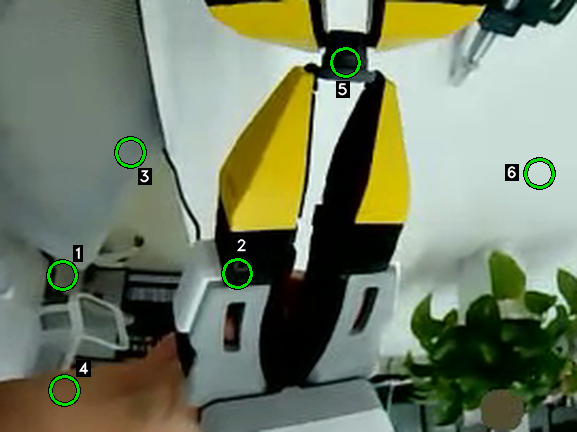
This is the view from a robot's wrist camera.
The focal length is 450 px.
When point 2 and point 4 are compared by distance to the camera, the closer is point 2.
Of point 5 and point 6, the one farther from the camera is point 6.
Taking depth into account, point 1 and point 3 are 106.0 in apart.
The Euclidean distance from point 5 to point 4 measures 9.6 in.
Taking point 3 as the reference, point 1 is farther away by 90.1 in.
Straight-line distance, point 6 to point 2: 19.6 in.
